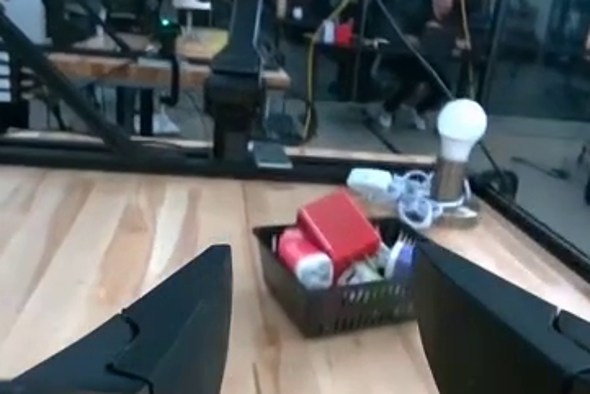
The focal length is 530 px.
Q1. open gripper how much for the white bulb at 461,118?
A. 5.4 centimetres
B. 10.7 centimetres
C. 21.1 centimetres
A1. A. 5.4 centimetres

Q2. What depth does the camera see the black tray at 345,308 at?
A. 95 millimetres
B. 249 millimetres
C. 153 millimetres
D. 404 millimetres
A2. D. 404 millimetres

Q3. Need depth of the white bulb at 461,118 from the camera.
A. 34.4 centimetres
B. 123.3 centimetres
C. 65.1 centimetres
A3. C. 65.1 centimetres

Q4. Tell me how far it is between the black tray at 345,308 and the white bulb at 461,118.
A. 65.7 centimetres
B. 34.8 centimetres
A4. B. 34.8 centimetres

